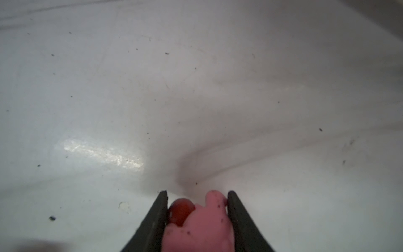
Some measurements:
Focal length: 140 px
I need to move sideways to line up with the pink toy near (200, 225), and the move is 3 mm to the right.
